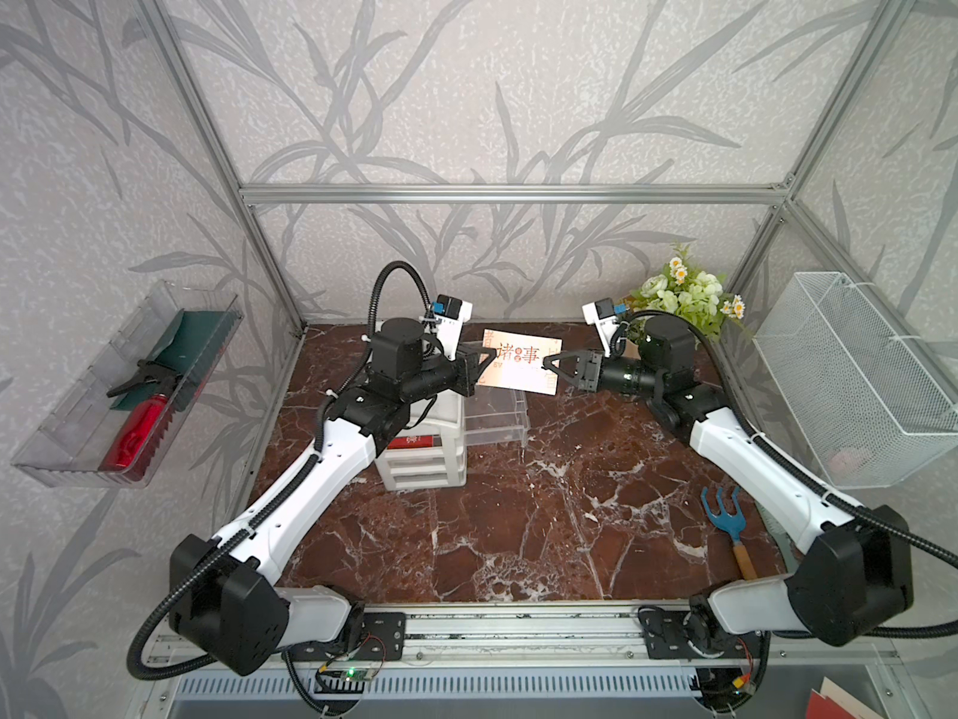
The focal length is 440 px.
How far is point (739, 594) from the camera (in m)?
0.59
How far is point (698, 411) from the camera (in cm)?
57.4
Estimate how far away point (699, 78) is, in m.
0.82
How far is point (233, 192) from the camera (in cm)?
93.3
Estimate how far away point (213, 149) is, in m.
0.86
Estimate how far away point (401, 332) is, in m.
0.57
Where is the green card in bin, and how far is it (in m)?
(203, 338), 0.698 m
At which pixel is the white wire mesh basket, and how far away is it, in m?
(881, 417), 0.619 m
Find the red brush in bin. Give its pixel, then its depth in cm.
(139, 432), 59.8 cm
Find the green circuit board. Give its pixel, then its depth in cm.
(351, 673), 72.1 cm
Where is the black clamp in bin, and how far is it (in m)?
(149, 372), 0.672 m
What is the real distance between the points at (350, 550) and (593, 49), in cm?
102.2
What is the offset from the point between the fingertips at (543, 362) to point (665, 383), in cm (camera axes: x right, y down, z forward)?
15.5, 3.0, -12.3
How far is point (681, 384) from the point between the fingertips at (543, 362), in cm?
21.5
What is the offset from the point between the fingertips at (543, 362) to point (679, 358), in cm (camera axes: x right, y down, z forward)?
16.7, -0.6, -14.1
